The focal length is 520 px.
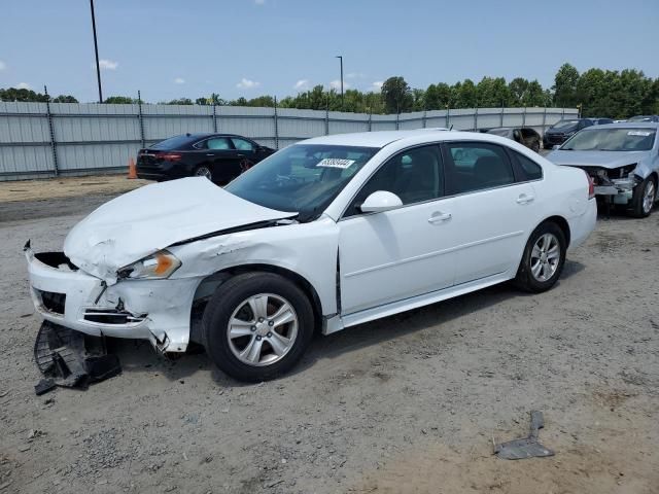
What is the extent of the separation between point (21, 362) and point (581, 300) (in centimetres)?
478

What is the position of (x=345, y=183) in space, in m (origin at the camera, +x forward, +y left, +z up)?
(3.83, -0.12, 0.46)

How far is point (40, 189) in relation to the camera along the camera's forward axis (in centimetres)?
1520

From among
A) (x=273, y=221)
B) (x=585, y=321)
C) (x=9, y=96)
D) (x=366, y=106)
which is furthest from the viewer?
(x=366, y=106)

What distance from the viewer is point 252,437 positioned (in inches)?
114

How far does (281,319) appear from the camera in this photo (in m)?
3.44

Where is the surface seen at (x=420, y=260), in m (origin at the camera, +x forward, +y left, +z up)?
(4.00, -0.70, -0.11)

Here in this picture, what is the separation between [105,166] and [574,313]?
18.7 m

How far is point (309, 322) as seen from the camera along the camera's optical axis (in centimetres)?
353

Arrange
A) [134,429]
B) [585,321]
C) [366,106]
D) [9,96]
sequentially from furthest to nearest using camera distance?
[366,106] > [9,96] > [585,321] > [134,429]

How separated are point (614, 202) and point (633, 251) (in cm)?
226

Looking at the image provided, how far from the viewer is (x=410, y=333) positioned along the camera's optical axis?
13.9 feet

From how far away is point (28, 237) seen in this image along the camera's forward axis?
7969 millimetres

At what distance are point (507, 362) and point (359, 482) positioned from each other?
168 centimetres

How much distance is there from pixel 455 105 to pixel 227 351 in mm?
62992

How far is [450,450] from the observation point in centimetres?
274

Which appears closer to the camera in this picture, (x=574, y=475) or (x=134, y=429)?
(x=574, y=475)

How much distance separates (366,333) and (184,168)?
10222mm

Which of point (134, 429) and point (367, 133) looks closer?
point (134, 429)

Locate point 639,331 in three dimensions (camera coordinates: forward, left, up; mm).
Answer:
(4199, -2498, -683)

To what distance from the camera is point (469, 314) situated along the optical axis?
4645 millimetres

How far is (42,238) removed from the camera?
7891 mm

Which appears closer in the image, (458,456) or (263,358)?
(458,456)
